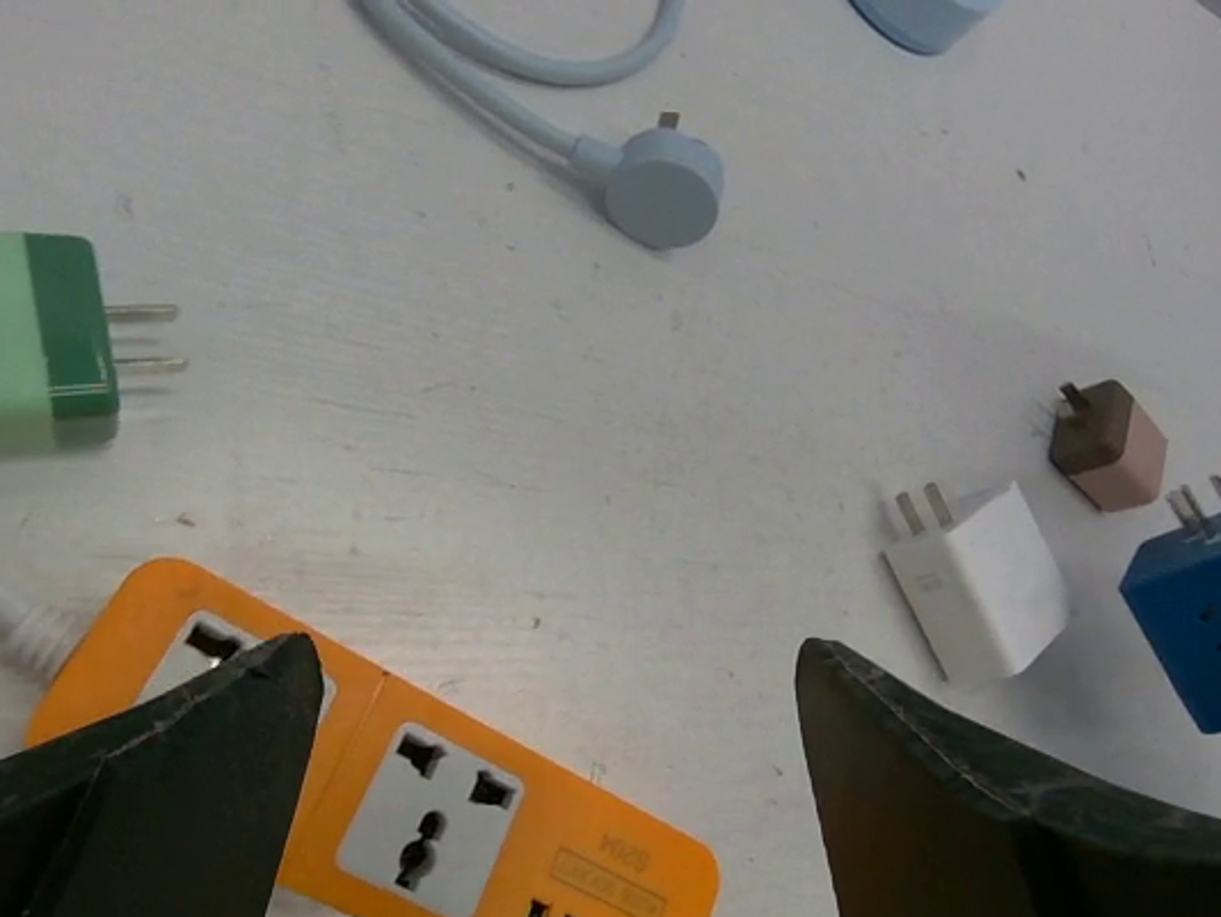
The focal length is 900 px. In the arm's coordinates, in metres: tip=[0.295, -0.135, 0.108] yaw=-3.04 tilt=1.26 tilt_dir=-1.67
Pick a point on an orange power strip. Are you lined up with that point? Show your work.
Orange power strip: pixel (437, 828)
Going straight down, the gripper lands at: (418, 705)
Gap right in the picture ≈ 0.008 m
Gap up in the picture ≈ -0.026 m
Picture right, in the arm's axes = (cos(yaw), sin(yaw)) = (cos(-3.04), sin(-3.04)) = (-0.995, -0.101)
Picture up, in the arm's axes = (-sin(yaw), cos(yaw)) = (0.101, -0.995)
Move = gap right · picture right + gap up · picture up = 0.008 · (-0.995, -0.101) + (-0.026) · (0.101, -0.995) = (-0.011, 0.025) m
Target = tip + move = (0.295, -0.135) + (-0.011, 0.025) = (0.284, -0.110) m
Distance to move = √((-0.011)² + 0.025²) = 0.027 m
Lined up (within 0.02 m)? 0.027 ≥ 0.02, so no
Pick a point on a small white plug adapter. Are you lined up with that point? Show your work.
Small white plug adapter: pixel (977, 572)
Going straight down, the gripper lands at: (418, 705)
Gap right in the picture ≈ 0.196 m
Gap up in the picture ≈ 0.061 m
Picture right, in the arm's axes = (cos(yaw), sin(yaw)) = (cos(-3.04), sin(-3.04)) = (-0.995, -0.101)
Picture up, in the arm's axes = (-sin(yaw), cos(yaw)) = (0.101, -0.995)
Move = gap right · picture right + gap up · picture up = 0.196 · (-0.995, -0.101) + 0.061 · (0.101, -0.995) = (-0.189, -0.080) m
Target = tip + move = (0.295, -0.135) + (-0.189, -0.080) = (0.106, -0.215) m
Distance to move = √((-0.189)² + (-0.080)²) = 0.205 m
Lined up (within 0.02 m)? 0.205 ≥ 0.02, so no
